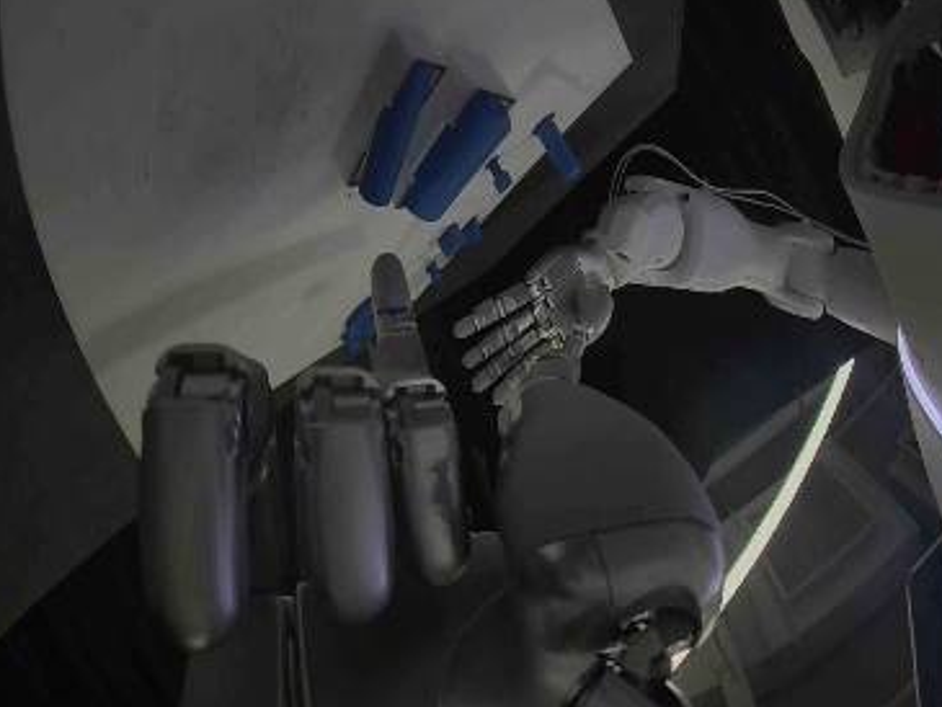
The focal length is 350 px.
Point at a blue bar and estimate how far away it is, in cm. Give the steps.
Pixel: (390, 143)
Endpoints: (366, 202), (423, 64)
Span in pixels = √((423 − 366)² + (202 − 64)²) = 149 px
Physical span ≈ 5.0 cm
Depth = focal length × physical span / span in pixels = 350 × 5.0 / 149 = 11.7 cm
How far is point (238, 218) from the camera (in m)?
0.120
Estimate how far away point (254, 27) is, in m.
0.067
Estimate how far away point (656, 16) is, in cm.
22.2
